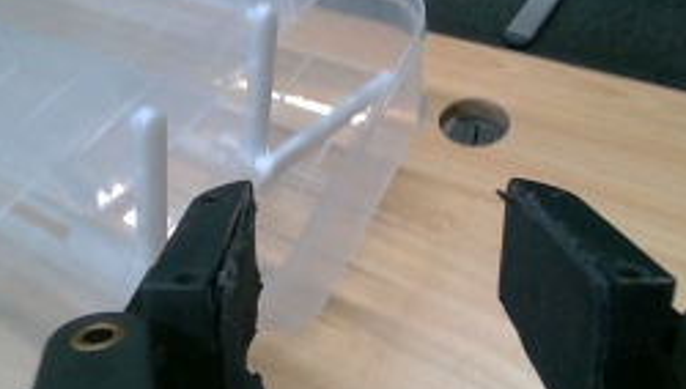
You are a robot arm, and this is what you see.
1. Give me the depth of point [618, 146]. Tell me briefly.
Estimated at 403 mm.
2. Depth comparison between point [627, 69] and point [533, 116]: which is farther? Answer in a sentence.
Point [627, 69] is the farther one.
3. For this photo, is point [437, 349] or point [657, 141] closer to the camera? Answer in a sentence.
Point [437, 349] is closer to the camera.
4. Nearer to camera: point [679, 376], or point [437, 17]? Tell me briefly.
Looks like point [679, 376].
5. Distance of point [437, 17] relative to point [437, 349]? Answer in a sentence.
My estimate is 1378 mm.
